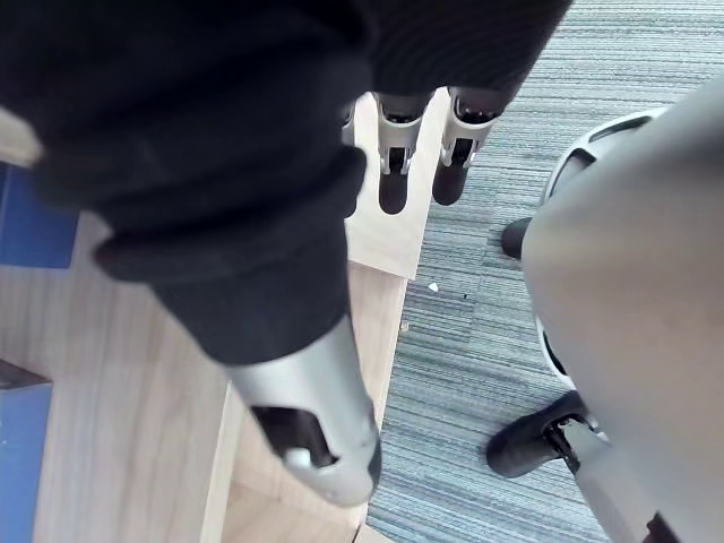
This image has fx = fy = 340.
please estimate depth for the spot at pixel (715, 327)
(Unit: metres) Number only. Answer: 0.108
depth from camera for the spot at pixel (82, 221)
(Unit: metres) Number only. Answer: 0.193
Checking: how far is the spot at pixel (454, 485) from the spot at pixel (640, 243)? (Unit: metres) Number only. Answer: 0.568
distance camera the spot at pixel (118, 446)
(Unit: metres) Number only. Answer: 0.179
